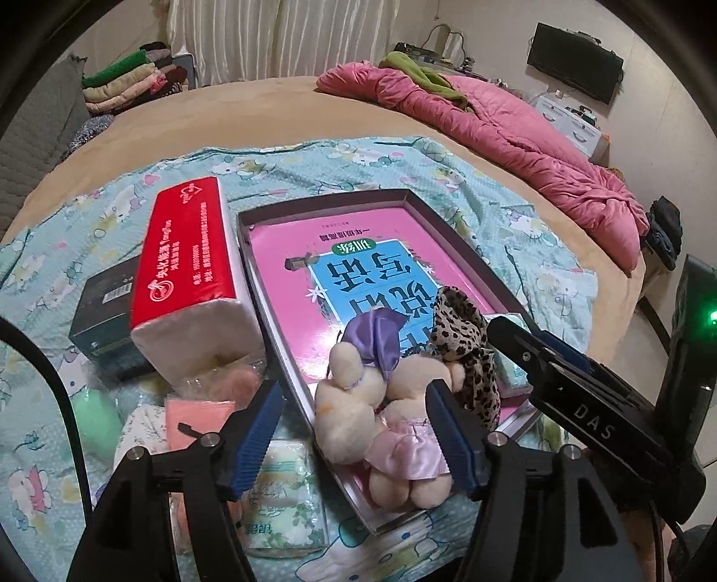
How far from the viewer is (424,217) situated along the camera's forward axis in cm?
32.8

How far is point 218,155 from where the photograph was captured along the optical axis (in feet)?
1.314

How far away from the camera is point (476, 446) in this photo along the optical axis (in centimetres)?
7.1

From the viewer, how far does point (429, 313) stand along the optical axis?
25.1 cm

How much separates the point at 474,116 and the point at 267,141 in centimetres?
63.5

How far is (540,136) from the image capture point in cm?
56.5

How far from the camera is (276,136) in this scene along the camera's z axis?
0.478 m

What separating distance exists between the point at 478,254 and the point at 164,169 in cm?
53.1

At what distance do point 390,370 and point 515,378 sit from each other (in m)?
0.116

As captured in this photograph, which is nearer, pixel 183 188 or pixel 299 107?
pixel 183 188

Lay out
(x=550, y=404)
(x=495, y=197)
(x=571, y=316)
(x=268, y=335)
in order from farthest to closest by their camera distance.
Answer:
(x=495, y=197)
(x=571, y=316)
(x=268, y=335)
(x=550, y=404)

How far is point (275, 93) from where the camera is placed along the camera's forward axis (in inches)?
31.26

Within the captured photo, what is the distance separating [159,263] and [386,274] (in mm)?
204

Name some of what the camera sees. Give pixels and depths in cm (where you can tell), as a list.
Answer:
- fuzzy plush toy (381, 417)
- red tissue brick (188, 264): 14.4 cm

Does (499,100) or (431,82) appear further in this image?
(431,82)

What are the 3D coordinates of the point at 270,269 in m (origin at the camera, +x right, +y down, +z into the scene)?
(-0.081, -0.042, 0.251)

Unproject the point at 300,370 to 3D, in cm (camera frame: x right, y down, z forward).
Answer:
(-4.2, 4.3, 20.0)

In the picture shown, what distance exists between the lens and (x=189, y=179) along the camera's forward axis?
354 millimetres
